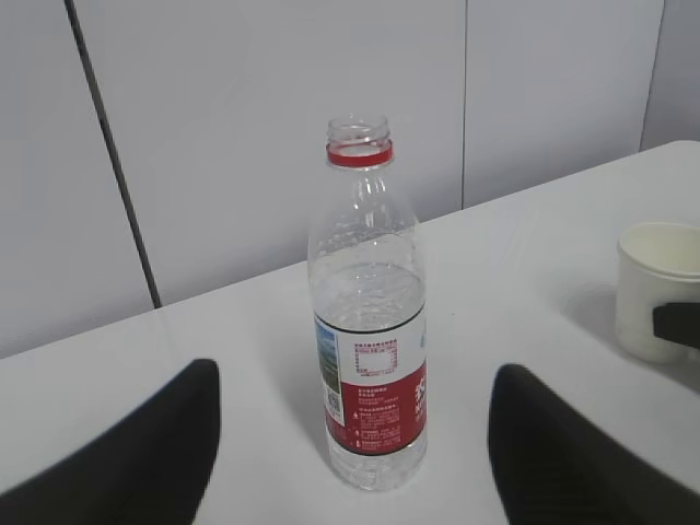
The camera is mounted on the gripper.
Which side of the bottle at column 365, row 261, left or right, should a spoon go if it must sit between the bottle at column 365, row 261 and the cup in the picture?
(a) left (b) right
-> b
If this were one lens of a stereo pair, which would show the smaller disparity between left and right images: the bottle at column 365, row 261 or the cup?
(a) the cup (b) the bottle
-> a
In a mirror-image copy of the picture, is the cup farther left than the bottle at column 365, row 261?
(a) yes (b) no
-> a
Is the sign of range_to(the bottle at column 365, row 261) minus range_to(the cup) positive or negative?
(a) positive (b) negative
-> b
